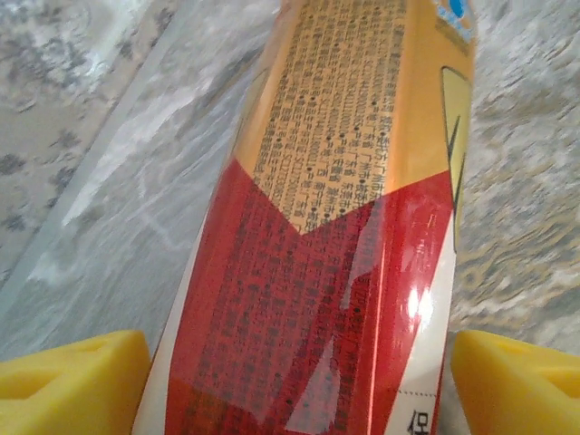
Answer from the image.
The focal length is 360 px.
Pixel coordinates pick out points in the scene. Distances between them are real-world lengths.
Question: Distance of the point at (x=459, y=320) relative to the point at (x=391, y=27)?
Answer: Approximately 9.3 cm.

Question: Looking at this photo, what's the depth of the point at (x=432, y=155)?
Answer: About 7.7 cm.

Question: Depth to the point at (x=429, y=121), please.
Answer: The depth is 7.9 cm.

Question: Could you check if the point at (x=116, y=62) is closer to the camera than 40 cm?
Answer: yes

Question: Measure the point at (x=116, y=62) to the point at (x=77, y=391), straight line.
Answer: Around 19.3 cm, point to point.

Question: Quick one: depth of the point at (x=295, y=297)?
Answer: It's 6.9 cm away.

Question: Would the point at (x=391, y=27) be more than 4 cm from the camera in this shot?
Answer: yes

